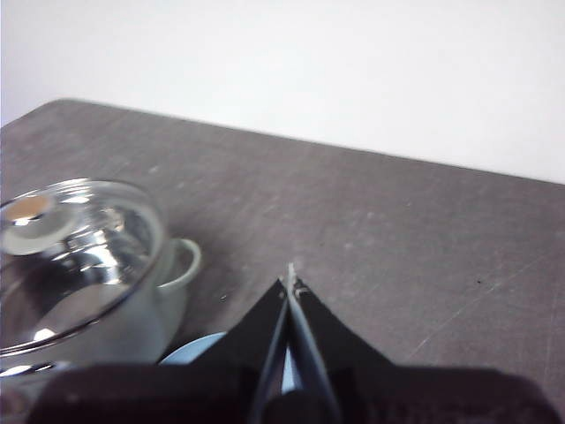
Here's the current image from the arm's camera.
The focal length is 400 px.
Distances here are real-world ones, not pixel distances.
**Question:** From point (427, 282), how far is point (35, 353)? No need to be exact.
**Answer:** 0.46 m.

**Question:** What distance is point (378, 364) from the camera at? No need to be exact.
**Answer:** 0.08 m.

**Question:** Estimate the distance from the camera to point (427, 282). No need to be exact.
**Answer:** 0.55 m.

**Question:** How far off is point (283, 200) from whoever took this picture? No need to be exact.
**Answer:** 0.69 m.

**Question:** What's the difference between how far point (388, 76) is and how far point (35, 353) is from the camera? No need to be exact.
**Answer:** 0.37 m.

